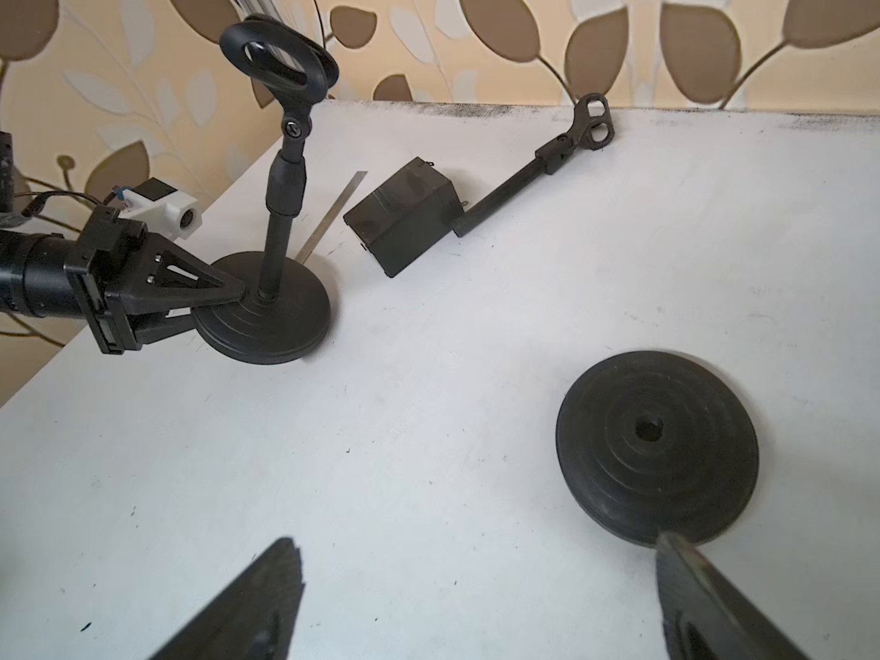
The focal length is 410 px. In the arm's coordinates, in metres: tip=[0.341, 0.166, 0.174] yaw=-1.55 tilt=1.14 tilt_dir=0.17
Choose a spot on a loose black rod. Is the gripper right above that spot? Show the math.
Loose black rod: pixel (515, 185)
Going straight down, the gripper lands at: (563, 622)
Gap right in the picture ≈ -0.003 m
Gap up in the picture ≈ 0.338 m
Picture right, in the arm's axes = (cos(yaw), sin(yaw)) = (cos(-1.55), sin(-1.55)) = (0.021, -1.000)
Picture up, in the arm's axes = (-sin(yaw), cos(yaw)) = (1.000, 0.021)
Move = gap right × picture right + gap up × picture up = -0.003 × (0.021, -1.000) + 0.338 × (1.000, 0.021) = (0.338, 0.010) m
Goal = tip + move = (0.341, 0.166) + (0.338, 0.010) = (0.679, 0.176) m
Length of the move = √(0.338² + 0.010²) = 0.338 m
Lined up (within 0.02 m)? 0.338 ≥ 0.02, so no
